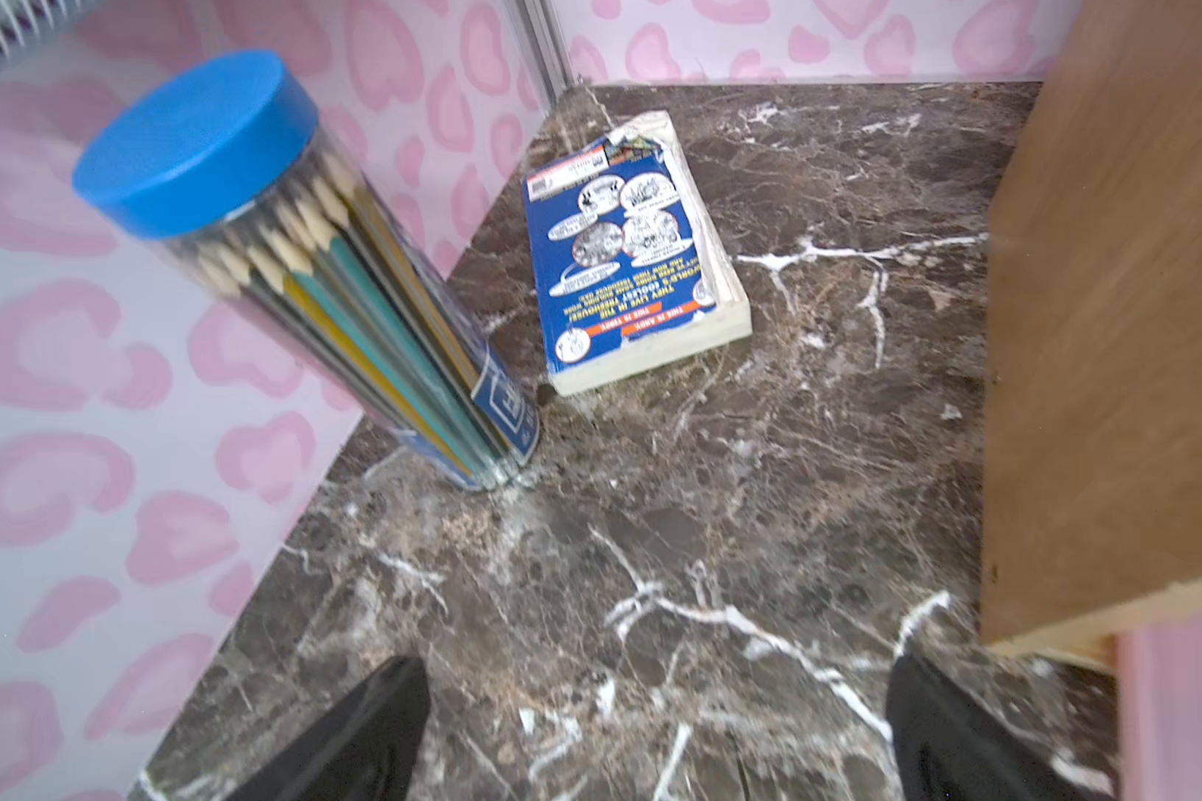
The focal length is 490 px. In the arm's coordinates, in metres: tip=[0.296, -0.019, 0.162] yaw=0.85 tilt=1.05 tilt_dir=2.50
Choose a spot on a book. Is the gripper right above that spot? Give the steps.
Book: at (643, 301)
Going straight down, the gripper lands at: (703, 716)
Gap right in the image ≈ -0.023 m
Gap up in the image ≈ 0.210 m
Image right, in the arm's axes = (cos(yaw), sin(yaw)) = (cos(0.85), sin(0.85)) = (0.660, 0.751)
Image up, in the arm's axes = (-sin(yaw), cos(yaw)) = (-0.751, 0.660)
Move = gap right * image right + gap up * image up = -0.023 * (0.660, 0.751) + 0.210 * (-0.751, 0.660) = (-0.173, 0.121) m
Target = tip + move = (0.296, -0.019) + (-0.173, 0.121) = (0.123, 0.102) m
Length of the move = sqrt((-0.173)^2 + 0.121^2) = 0.211 m
Lined up (within 0.02 m)? 0.211 >= 0.02, so no
